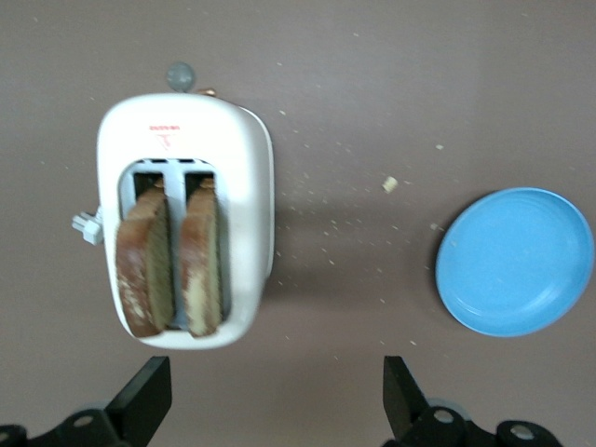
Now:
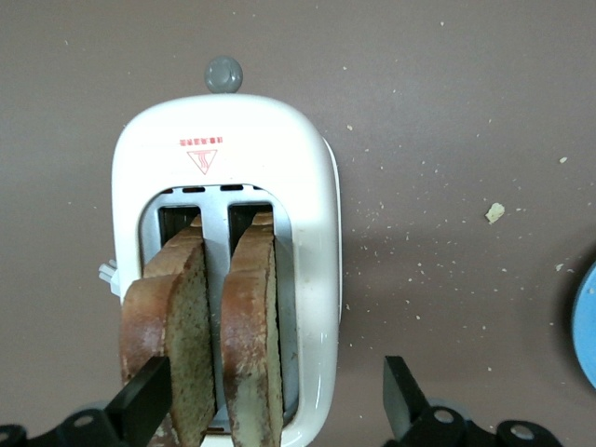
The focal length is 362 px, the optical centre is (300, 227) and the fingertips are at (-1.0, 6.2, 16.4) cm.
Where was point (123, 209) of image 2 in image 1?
[107, 172]
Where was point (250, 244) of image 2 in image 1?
[198, 199]
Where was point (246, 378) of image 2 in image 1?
[195, 278]
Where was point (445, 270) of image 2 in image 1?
[352, 227]
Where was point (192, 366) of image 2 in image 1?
[158, 279]
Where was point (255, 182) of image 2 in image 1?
[203, 158]
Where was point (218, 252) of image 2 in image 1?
[176, 205]
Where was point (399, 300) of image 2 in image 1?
[317, 248]
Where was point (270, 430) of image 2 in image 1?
[208, 311]
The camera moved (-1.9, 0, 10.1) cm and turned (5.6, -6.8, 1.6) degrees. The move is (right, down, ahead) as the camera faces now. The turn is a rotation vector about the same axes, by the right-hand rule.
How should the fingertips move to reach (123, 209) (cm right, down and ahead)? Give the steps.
Same point in image 1: (107, 172)
Lens distortion: small
With the camera's turn undone = (107, 172) rotated by (-5.6, 6.8, -1.6) degrees = (160, 214)
Shift in x = 160 - 123 = 37 px
Pixels from centre = 160 - 300 = -140 px
Depth = (focal length · move right - pixels from centre · move ahead) / shift = (362 · (-1.9) - (-140) · 10.1) / 37 = (-687.8 - (-1414)) / 37 = 726.2 / 37 = 19.6 cm
Right of the camera = (x - centre x) · depth / focal length = (123 - 300) · 19.6 / 362 = -9.6 cm
Down from the camera = (y - centre y) · depth / focal length = (209 - 227) · 19.6 / 362 = -1.0 cm
From the fingertips = (right, down, depth) - fingertips = (-9.6, -1.0, 19.6) - (-1.0, 6.2, 16.4) = (-8.6, -7.2, 3.2) cm
Between the fingers? no
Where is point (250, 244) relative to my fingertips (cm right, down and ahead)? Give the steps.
Same point in image 1: (198, 199)
Lens distortion: small
With the camera's turn undone = (198, 199) rotated by (-5.6, 6.8, -1.6) degrees = (243, 237)
Shift in x = 243 - 250 = -7 px, too small to triangulate
Depth ≈ 18.7 cm
Right of the camera = (x - centre x) · depth / focal length = (250 - 300) · 18.7 / 362 = -2.6 cm
Down from the camera = (y - centre y) · depth / focal length = (244 - 227) · 18.7 / 362 = 0.9 cm
From the fingertips = (right, down, depth) - fingertips = (-2.6, 0.9, 18.7) - (-1.0, 6.2, 16.4) = (-1.6, -5.3, 2.3) cm
Between the fingers? no
